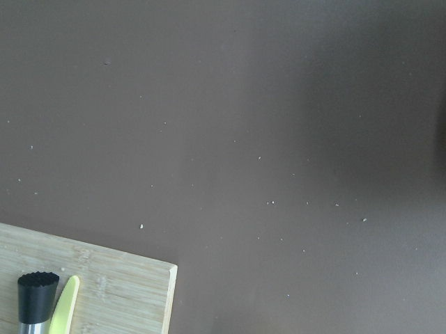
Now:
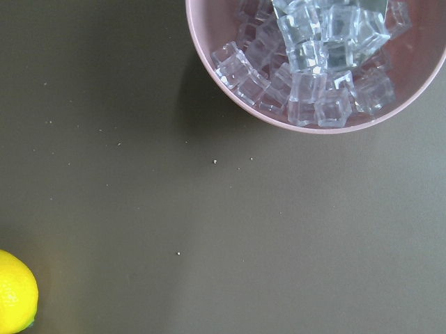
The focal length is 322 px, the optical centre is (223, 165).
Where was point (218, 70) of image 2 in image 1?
out of view
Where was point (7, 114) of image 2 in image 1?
[221, 199]
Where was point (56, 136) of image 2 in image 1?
[282, 218]
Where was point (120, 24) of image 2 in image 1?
[340, 70]
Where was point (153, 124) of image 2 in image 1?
[406, 189]
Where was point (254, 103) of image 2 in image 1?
out of view
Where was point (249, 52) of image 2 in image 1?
out of view
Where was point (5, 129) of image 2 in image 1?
[222, 216]
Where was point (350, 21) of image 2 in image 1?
out of view
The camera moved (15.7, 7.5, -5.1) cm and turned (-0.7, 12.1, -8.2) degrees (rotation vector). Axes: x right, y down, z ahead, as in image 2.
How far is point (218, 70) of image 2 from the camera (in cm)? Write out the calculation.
In image 1: out of view, so can't triangulate
Depth by eye ≈ 26.3 cm
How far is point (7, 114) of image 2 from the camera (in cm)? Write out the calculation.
In image 1: (221, 199)
Lens distortion: small
Corrected for the turn = (221, 199) rotated by (0.7, -12.1, 8.2) degrees = (147, 190)
Parallax in x = 147 - 7 = 140 px
Pixels from centre = 147 - 223 = -76 px
Depth = (focal length * move right - pixels from centre * move ahead) / parallax = (322 * 15.7 - (-76) * (-5.1)) / 140 = (5055.4 - 387.6) / 140 = 4667.8 / 140 = 33.3 cm
